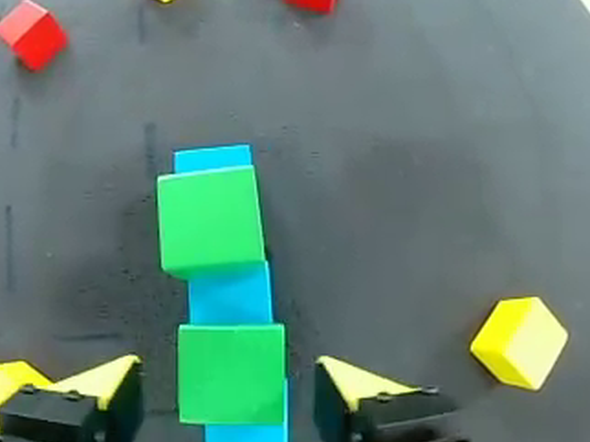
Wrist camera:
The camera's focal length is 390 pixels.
sensor-to-surface at column 299, row 393 distance	6.1 in
camera range gap the surface at column 495, row 237 over the green cube seen at column 231, row 371	3.3 in
spatial distance the surface at column 299, row 393 to the green cube seen at column 231, row 371	2.8 in
